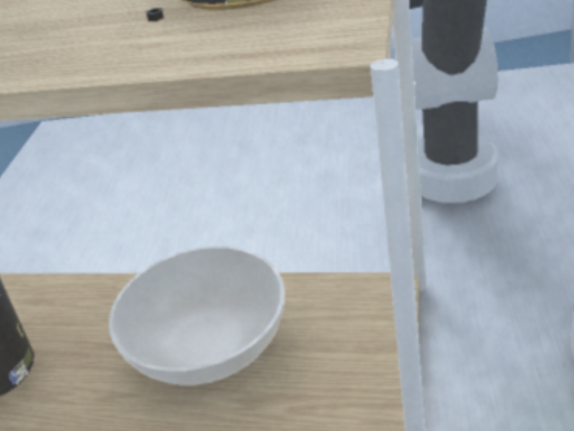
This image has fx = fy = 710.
What depth does the camera see the spot at pixel (27, 315) at (millimetres)?
about 637 mm
Give the 3D distance separating the spot at pixel (69, 89) and the spot at pixel (84, 319). In millimetres, please.
about 333 mm
Compute the depth difference, the spot at pixel (318, 279) minus the spot at pixel (157, 428). In millimetres, please.
about 106 mm
Find the distance between the spot at pixel (69, 89) and the camera. In millimetres, please.
about 334 mm
